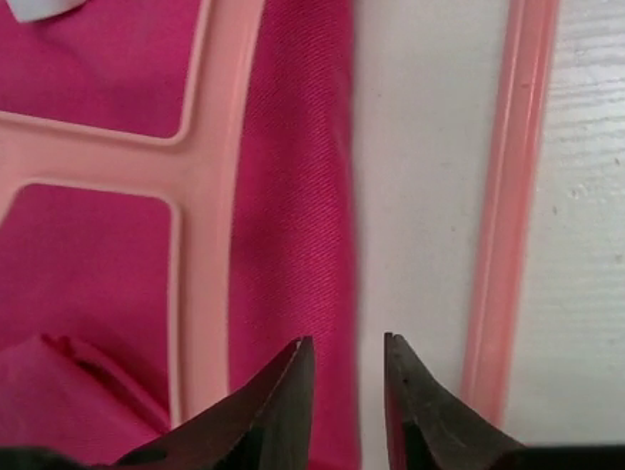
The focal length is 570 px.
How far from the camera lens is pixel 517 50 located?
197 millimetres

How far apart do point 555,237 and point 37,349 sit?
0.727ft

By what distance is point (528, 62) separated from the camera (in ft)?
0.639

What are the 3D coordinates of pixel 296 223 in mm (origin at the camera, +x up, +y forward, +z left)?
(4, 211, 6)

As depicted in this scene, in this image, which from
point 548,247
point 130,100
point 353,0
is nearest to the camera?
point 548,247

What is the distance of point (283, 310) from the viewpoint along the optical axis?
214mm

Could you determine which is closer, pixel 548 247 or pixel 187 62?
pixel 548 247

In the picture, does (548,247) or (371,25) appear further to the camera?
(371,25)

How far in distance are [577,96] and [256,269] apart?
0.130 m

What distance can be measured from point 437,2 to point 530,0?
0.034m

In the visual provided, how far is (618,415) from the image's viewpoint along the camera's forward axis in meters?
0.175

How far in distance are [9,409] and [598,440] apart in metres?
0.250

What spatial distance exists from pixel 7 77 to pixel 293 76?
180mm

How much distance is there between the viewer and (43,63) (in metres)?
0.297

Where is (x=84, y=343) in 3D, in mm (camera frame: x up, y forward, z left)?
(-49, 261, 102)

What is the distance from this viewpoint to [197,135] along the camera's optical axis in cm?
23.5

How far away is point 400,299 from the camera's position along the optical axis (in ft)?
0.702

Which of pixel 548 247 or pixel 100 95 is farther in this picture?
pixel 100 95

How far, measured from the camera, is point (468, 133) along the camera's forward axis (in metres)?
0.204

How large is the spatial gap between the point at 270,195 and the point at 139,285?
82 millimetres

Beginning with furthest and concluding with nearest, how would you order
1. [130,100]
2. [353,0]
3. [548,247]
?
[130,100] → [353,0] → [548,247]

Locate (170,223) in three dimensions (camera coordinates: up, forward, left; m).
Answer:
(0.004, 0.246, 0.059)

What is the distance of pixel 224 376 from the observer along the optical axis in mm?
222
